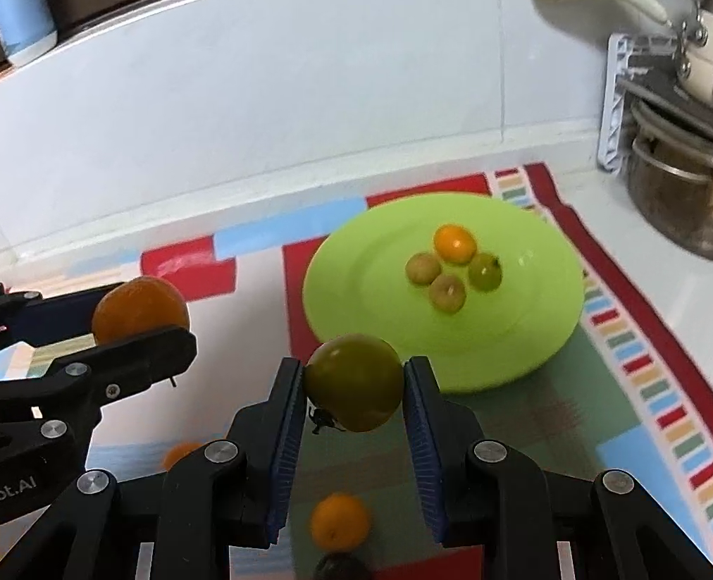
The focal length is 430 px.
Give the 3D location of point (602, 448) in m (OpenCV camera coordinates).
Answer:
(0.149, 0.100, 0.223)

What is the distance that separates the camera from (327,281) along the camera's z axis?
0.35m

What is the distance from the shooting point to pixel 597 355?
273 millimetres

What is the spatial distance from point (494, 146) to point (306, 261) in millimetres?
229

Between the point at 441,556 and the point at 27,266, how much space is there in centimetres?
51.1

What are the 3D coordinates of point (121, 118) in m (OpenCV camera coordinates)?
(-0.222, -0.157, 0.342)

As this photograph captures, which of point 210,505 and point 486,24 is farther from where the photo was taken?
point 486,24

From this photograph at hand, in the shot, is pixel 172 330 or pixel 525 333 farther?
pixel 525 333

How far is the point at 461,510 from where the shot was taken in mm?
69

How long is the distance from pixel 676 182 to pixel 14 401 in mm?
447

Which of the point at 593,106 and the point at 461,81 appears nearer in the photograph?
the point at 461,81

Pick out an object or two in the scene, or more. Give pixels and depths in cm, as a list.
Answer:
- green fruit [353, 382]: 10.9 cm

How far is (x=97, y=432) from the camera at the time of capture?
0.927 feet

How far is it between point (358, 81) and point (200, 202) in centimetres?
19.7

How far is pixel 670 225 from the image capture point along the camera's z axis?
1.075ft

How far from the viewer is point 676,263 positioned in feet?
1.05

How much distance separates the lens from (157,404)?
0.980 feet

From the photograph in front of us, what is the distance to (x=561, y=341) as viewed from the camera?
0.27 metres
